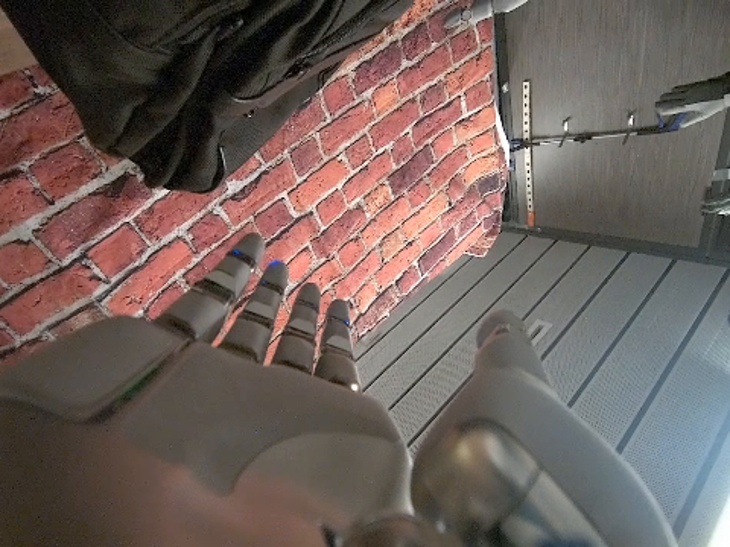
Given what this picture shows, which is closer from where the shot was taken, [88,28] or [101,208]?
[88,28]

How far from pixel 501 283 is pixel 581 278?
42.2 cm

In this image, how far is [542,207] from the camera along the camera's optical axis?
2.42 m

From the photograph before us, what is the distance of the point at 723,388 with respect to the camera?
4.678 feet

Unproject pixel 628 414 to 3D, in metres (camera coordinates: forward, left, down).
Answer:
(1.426, -1.044, 0.523)

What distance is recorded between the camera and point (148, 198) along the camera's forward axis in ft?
1.98

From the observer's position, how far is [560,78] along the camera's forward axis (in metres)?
1.97

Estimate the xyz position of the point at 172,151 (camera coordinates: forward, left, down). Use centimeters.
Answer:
(24.8, 14.7, -8.5)

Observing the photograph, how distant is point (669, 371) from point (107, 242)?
2026 millimetres

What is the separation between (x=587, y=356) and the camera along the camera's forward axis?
1675 millimetres

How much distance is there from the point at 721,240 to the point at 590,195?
605mm

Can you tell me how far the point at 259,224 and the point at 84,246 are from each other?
1.087 feet

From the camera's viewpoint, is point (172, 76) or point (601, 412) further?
point (601, 412)

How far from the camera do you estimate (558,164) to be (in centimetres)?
220.6

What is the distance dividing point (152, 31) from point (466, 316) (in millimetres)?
2049

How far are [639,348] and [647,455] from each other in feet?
1.64

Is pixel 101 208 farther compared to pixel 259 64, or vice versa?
pixel 101 208

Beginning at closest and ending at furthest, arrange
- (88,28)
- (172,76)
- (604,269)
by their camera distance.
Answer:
1. (88,28)
2. (172,76)
3. (604,269)

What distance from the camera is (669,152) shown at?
1814mm

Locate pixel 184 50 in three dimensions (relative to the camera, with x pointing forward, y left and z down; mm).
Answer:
(176, 97, -109)

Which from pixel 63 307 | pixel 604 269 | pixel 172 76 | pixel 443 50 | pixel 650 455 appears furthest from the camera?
pixel 604 269

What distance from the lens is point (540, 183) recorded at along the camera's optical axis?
2.35 metres

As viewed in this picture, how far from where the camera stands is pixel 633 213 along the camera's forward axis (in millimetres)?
2053
